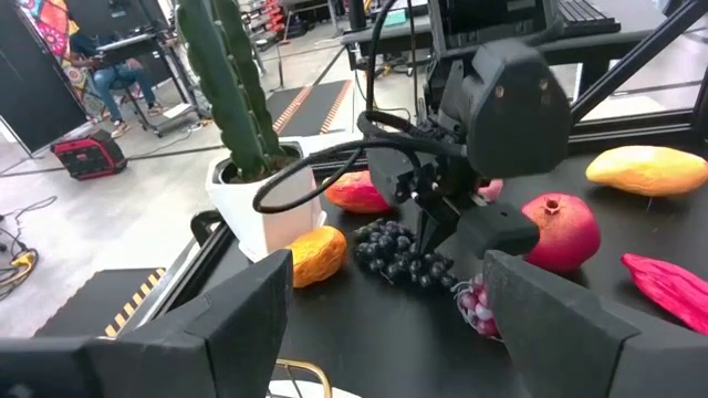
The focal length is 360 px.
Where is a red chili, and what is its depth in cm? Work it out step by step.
Location: (672, 286)
Opposite edges: (658, 304), (683, 269)
Apparent span = sqrt((683 - 658)^2 + (304 - 269)^2) = 43 px
Actual span: about 4.1 cm
Depth = focal length * actual span / apparent span = 360 * 4.1 / 43 = 34.3 cm
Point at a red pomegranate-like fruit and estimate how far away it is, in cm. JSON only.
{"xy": [561, 215], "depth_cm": 34.6}
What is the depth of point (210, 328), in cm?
6.1
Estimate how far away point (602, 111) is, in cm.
62.7
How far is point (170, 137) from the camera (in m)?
3.557
